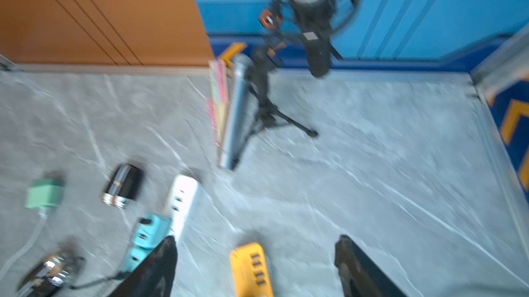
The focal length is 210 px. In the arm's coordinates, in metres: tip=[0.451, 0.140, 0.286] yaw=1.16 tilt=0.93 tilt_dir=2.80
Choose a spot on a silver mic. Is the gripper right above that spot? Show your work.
Silver mic: at (227, 160)
Where the gripper would land: (271, 242)
Gap right in the picture ≈ -0.075 m
Gap up in the picture ≈ 0.119 m
Picture right, in the arm's axes = (cos(yaw), sin(yaw)) = (cos(1.16), sin(1.16)) = (0.399, 0.917)
Picture up, in the arm's axes = (-sin(yaw), cos(yaw)) = (-0.917, 0.399)
Move = gap right × picture right + gap up × picture up = -0.075 × (0.399, 0.917) + 0.119 × (-0.917, 0.399) = (-0.139, -0.021) m
Target = tip + move = (0.451, 0.140) + (-0.139, -0.021) = (0.312, 0.119) m
Distance to move = √((-0.139)² + (-0.021)²) = 0.141 m
Lined up (within 0.02 m)? 0.141 ≥ 0.02, so no
